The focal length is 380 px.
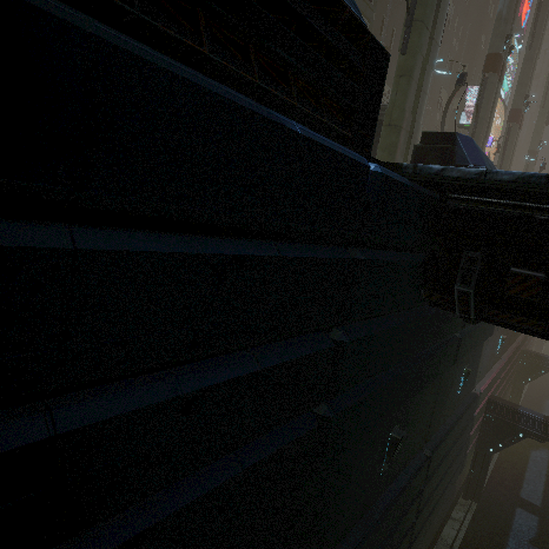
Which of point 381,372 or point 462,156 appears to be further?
point 462,156

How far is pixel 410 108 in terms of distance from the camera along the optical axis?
1350 centimetres

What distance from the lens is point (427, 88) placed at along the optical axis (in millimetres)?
14147

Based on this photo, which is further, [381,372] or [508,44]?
[508,44]

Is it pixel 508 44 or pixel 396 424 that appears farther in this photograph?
pixel 508 44

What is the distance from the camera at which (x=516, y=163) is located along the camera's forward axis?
62.6 meters

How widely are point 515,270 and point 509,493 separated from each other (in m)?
18.6

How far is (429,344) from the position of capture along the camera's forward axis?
6.82 metres

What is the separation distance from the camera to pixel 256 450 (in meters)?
3.48

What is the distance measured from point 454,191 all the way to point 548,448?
2447 cm

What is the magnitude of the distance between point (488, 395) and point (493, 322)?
13.3m

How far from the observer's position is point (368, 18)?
1891cm

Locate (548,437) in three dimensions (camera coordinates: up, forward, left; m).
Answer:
(-6.62, 14.45, -11.13)

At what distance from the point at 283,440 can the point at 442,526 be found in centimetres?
1566

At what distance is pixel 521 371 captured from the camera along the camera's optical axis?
2504 centimetres

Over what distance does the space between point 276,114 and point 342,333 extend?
2.52 meters

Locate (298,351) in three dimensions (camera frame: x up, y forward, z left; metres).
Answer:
(-0.73, 3.57, -0.25)

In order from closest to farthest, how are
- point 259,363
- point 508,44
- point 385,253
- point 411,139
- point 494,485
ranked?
point 259,363, point 385,253, point 411,139, point 494,485, point 508,44

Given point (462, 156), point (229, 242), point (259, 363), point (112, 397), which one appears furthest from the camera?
point (462, 156)

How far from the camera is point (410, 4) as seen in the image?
1252 centimetres

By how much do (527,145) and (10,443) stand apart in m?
80.4

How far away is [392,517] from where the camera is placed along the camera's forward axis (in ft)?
25.3

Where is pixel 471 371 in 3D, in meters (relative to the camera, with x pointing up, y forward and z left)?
(-3.06, 11.38, -6.23)
